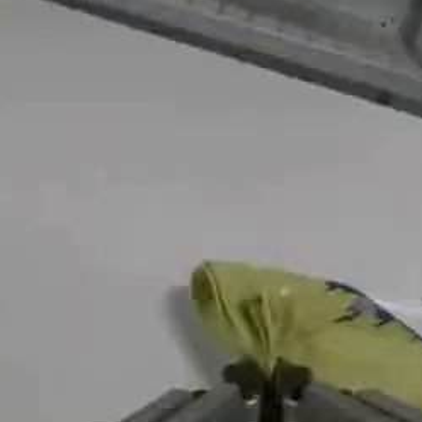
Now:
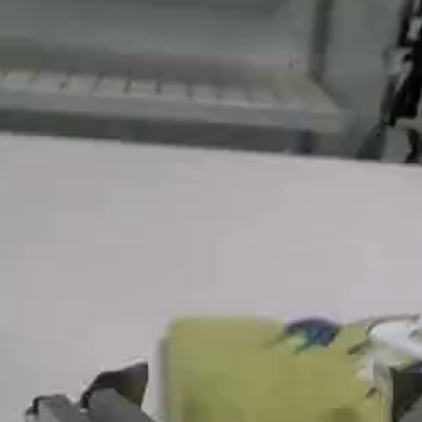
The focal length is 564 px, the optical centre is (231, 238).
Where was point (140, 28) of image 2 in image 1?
out of view
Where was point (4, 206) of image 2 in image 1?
[104, 83]
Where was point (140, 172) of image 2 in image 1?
[231, 84]
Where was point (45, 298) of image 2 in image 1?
[136, 168]
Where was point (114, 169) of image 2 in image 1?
[207, 76]
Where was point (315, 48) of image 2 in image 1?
[414, 12]
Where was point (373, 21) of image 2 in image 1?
out of view
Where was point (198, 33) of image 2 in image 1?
out of view
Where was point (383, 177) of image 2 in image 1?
out of view
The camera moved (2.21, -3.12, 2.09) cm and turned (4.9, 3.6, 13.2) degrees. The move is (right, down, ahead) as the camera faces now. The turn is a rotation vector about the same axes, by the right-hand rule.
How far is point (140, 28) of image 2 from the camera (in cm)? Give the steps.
In image 1: out of view, so can't triangulate
Depth by eye ≈ 128.6 cm
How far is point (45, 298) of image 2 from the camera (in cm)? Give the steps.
In image 1: (136, 168)
Lens distortion: small
With the camera's turn undone = (136, 168) rotated by (-4.9, -3.6, -13.2) degrees = (92, 243)
Shift in y = 243 - 298 = -55 px
Pixels from centre = 243 - 238 = 5 px
Depth = (focal length × move down - pixels from centre × move ahead) / shift = (564 × (-3.12) - 5 × 2.09) / (-55) = (-1759.68 - 10.45) / (-55) = -1770.13 / (-55) = 32.2 cm
